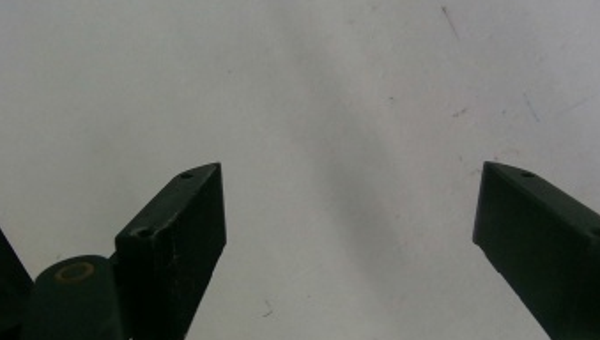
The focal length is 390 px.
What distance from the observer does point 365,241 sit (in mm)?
170

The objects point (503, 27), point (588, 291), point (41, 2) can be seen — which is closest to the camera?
point (588, 291)

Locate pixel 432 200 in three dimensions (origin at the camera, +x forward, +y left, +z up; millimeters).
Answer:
(165, -58, -14)

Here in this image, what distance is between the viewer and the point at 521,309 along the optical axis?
16.5 cm

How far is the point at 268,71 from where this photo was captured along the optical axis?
168 mm

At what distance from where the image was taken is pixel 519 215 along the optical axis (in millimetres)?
83

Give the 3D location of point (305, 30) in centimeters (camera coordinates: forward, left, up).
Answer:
(16.4, -0.2, 6.0)

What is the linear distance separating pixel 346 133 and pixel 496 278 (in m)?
0.092

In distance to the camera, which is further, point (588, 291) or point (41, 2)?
point (41, 2)

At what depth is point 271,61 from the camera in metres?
0.167

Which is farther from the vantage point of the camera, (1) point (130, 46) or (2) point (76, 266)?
(1) point (130, 46)

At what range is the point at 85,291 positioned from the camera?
0.064 m

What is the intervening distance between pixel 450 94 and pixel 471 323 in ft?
0.333

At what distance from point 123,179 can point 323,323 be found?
0.373ft

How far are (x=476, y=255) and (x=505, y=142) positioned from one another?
0.166 ft

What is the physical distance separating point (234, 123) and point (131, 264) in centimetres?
10.9

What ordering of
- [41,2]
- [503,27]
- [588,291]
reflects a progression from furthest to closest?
1. [41,2]
2. [503,27]
3. [588,291]

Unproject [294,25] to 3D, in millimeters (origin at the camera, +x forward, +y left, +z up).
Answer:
(165, 2, 62)

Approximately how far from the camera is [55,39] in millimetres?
178

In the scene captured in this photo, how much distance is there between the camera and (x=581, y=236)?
65 millimetres

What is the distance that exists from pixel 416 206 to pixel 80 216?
0.513 ft

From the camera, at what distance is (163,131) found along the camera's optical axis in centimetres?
17.6
